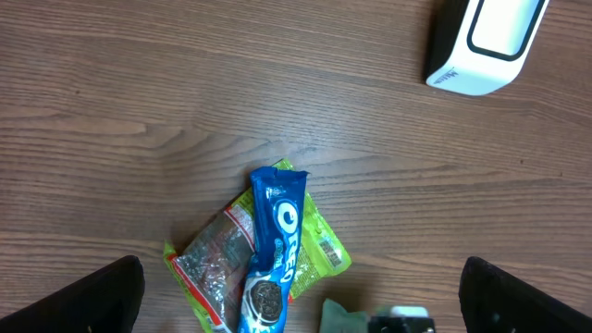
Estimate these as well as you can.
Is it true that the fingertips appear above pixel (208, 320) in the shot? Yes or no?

yes

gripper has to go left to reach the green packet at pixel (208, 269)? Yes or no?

yes

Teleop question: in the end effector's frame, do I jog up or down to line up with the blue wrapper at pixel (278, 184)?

down

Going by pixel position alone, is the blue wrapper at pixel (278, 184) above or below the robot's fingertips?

above

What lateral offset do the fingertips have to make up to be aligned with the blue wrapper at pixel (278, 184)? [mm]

left by 18 mm

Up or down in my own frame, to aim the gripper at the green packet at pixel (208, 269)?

down

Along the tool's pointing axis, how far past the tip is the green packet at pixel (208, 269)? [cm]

14 cm

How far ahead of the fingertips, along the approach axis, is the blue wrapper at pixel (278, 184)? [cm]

18 cm

